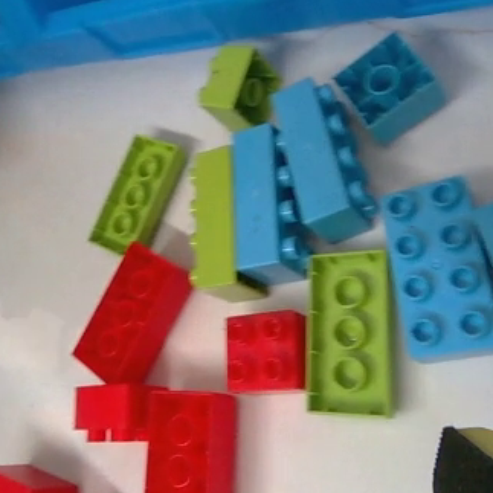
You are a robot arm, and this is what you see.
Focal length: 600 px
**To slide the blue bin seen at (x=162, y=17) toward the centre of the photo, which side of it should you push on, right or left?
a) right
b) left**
b)

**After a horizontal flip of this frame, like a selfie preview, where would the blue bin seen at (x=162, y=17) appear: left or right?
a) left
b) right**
b)

